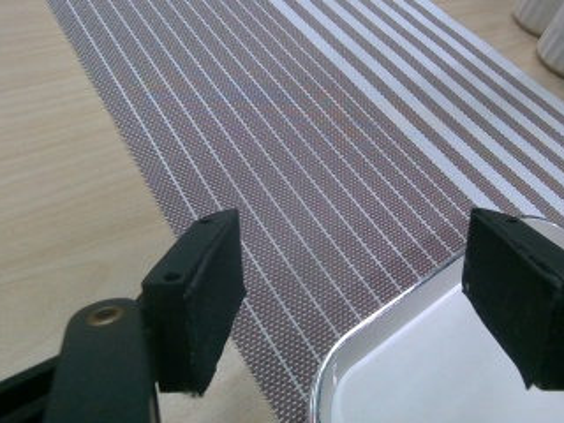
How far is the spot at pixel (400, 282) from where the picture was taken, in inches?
7.1 in or so.
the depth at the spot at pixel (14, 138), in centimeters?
The camera is 20.8 cm from the spot at pixel (14, 138).
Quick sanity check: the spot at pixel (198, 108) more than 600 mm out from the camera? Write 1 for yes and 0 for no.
0
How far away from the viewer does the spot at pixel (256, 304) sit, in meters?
Around 0.169 m.
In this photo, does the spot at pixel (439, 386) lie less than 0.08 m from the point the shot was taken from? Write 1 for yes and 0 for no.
0
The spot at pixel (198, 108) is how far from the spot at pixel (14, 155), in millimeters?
Around 95 mm.
